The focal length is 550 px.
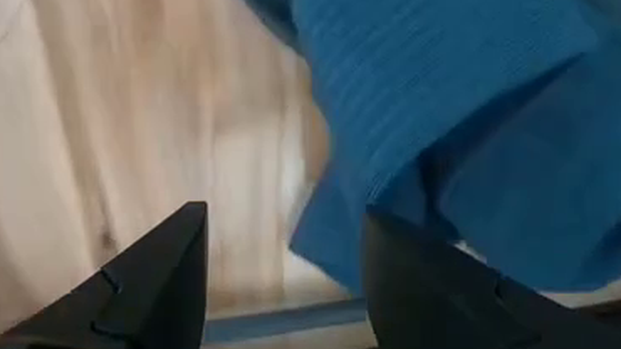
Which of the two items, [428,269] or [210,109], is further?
[210,109]

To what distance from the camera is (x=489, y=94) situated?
0.493 feet

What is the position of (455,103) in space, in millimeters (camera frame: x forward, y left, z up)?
(149, -38, 19)

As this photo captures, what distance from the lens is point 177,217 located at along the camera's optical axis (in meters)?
0.095

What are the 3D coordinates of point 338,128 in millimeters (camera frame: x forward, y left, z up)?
(149, -7, 13)

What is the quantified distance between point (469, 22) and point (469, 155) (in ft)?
0.129

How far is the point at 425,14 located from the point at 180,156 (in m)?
0.105

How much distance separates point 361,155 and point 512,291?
0.073 metres

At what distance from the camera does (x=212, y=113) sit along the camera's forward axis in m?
0.205

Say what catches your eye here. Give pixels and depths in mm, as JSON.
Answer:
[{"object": "teal-blue cloth", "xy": [467, 56], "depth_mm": 152}]

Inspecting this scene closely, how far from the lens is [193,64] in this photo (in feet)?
0.643

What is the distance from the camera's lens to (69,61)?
183mm

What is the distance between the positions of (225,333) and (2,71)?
0.463 ft

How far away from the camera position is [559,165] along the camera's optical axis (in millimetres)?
188

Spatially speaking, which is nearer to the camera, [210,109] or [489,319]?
[489,319]

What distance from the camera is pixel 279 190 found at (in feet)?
0.733

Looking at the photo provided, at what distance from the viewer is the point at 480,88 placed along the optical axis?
150mm

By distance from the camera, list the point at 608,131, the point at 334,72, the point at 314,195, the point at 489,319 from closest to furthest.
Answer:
the point at 489,319 → the point at 334,72 → the point at 608,131 → the point at 314,195
